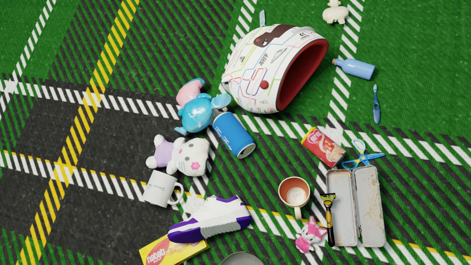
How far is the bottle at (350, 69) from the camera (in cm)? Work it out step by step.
Edge pixels: (332, 60), (372, 73)
Real span across the line of sight ≈ 13.6 cm
Span in the image = sqrt((372 - 332)^2 + (73 - 60)^2) = 42 px
Focal length ≈ 340 px
Depth = focal length * real span / span in the image = 340 * 13.6 / 42 = 110.1 cm
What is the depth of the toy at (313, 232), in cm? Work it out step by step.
Edge pixels: (323, 227), (302, 253)
Real span across the line of sight ≈ 9.3 cm
Span in the image = sqrt((323 - 302)^2 + (253 - 227)^2) = 33 px
Depth = focal length * real span / span in the image = 340 * 9.3 / 33 = 95.8 cm
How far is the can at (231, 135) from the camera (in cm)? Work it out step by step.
Edge pixels: (217, 115), (249, 155)
Real span across the line of sight ≈ 16.2 cm
Span in the image = sqrt((249 - 217)^2 + (155 - 115)^2) = 51 px
Depth = focal length * real span / span in the image = 340 * 16.2 / 51 = 108.0 cm
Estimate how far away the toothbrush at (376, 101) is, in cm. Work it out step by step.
Edge pixels: (376, 84), (376, 124)
Real span across the line of sight ≈ 12.2 cm
Span in the image = 124 - 84 = 40 px
Depth = focal length * real span / span in the image = 340 * 12.2 / 40 = 103.7 cm
